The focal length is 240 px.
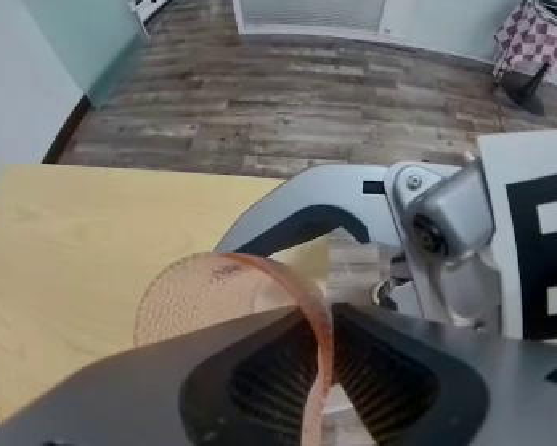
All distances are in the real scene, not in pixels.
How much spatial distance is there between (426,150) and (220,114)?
3.805 ft

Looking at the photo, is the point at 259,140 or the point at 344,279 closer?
the point at 344,279

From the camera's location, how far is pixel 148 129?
1.295 meters

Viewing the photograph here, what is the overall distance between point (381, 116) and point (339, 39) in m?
0.873

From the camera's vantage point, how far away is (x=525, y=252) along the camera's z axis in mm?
54

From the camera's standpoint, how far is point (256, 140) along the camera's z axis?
3.930 feet

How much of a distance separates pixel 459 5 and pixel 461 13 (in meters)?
0.067

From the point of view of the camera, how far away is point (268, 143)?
1186mm

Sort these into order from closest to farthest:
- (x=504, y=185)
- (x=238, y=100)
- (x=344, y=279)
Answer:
1. (x=504, y=185)
2. (x=344, y=279)
3. (x=238, y=100)

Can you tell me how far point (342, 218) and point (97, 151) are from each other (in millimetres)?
1657

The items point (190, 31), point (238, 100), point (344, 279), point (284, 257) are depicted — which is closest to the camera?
point (284, 257)

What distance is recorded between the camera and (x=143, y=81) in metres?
1.472

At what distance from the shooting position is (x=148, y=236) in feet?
0.851

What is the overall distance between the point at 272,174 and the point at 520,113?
74.64 inches

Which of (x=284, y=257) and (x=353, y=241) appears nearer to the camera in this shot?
(x=284, y=257)

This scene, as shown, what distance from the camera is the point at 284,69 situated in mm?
1389

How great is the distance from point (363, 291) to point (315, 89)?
3.792 feet

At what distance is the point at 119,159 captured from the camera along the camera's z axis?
123.2 centimetres

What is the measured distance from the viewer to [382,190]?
0.103m

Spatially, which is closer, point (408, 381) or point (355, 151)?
point (408, 381)

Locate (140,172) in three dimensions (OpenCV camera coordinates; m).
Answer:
(-0.177, -0.060, 0.291)

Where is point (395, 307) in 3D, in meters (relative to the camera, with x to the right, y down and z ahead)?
(0.051, 0.039, 0.100)

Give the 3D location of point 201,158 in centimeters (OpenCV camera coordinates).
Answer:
(-39.4, -32.0, 118.9)
